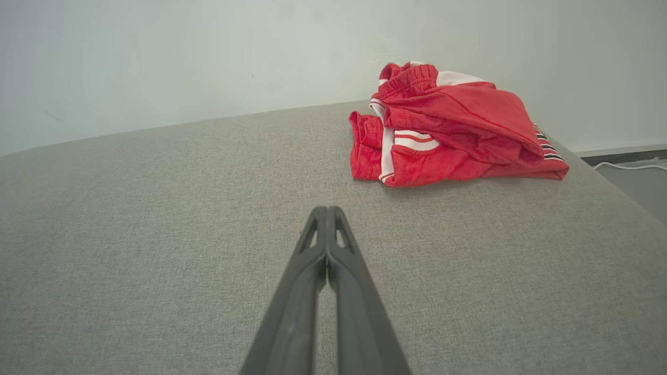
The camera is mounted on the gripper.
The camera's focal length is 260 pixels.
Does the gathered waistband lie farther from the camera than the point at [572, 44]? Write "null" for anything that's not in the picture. No
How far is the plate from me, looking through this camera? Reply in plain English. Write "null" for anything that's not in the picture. null
